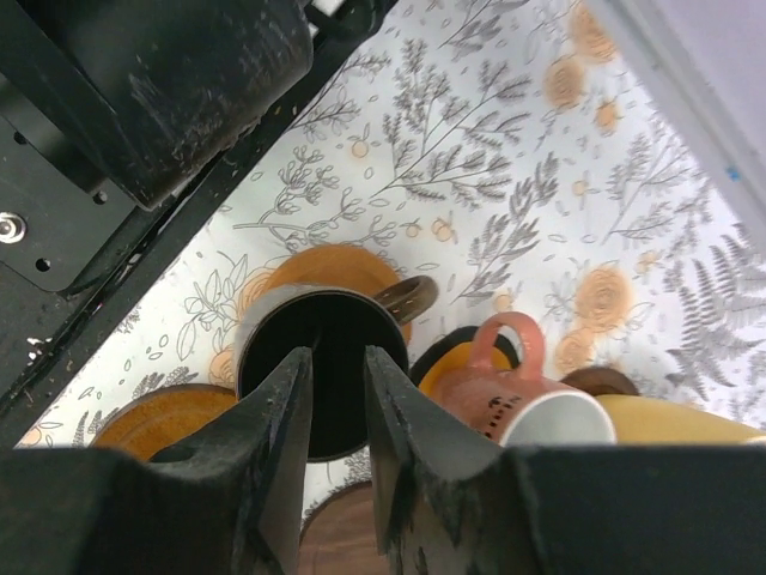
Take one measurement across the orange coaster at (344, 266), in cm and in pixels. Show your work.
Real span ≈ 6.4 cm
Edge pixels: (277, 267), (393, 271)
Span in the image = √((393 - 277)² + (271 - 267)²) = 116 px
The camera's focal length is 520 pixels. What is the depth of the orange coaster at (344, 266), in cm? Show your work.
Depth = focal length · real span / span in the image = 520 · 6.4 / 116 = 28.7 cm
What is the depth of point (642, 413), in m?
0.298
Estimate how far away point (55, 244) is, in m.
0.239
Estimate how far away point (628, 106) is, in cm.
33.0
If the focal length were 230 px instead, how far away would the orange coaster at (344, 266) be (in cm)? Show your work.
Depth = focal length · real span / span in the image = 230 · 6.4 / 116 = 12.7 cm
